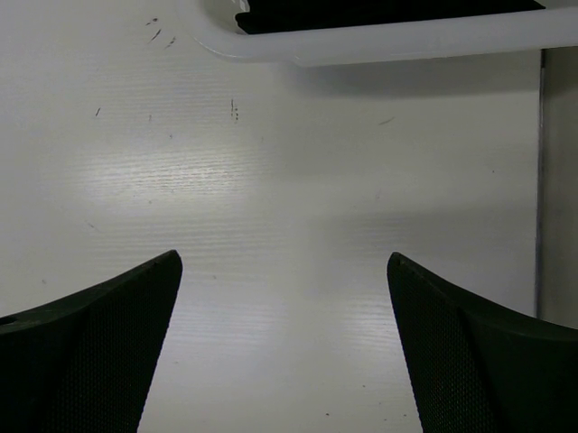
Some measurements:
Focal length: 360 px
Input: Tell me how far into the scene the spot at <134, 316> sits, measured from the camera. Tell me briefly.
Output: In this image, the depth of the spot at <134, 316> is roughly 10.7 cm.
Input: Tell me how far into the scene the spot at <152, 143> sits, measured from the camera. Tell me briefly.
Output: In this image, the depth of the spot at <152, 143> is roughly 29.4 cm.
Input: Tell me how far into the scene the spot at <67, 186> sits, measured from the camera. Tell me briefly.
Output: In this image, the depth of the spot at <67, 186> is roughly 30.5 cm.
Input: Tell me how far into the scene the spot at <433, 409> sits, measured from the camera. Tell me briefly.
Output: In this image, the depth of the spot at <433, 409> is roughly 9.9 cm.
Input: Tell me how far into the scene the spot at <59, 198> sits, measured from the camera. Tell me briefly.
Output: In this image, the depth of the spot at <59, 198> is roughly 30.7 cm.
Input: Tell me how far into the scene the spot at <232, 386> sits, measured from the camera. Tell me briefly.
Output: In this image, the depth of the spot at <232, 386> is roughly 31.1 cm.
